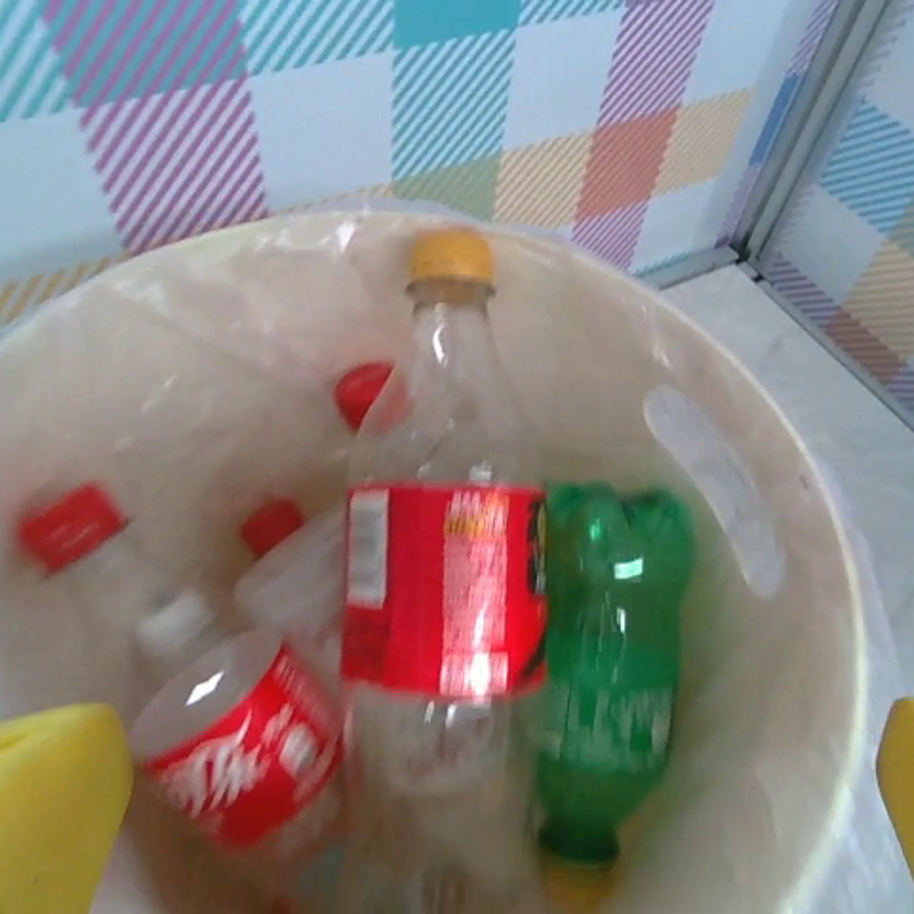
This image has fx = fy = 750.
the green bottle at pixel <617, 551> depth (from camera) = 27 centimetres
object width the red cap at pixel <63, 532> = 2 centimetres
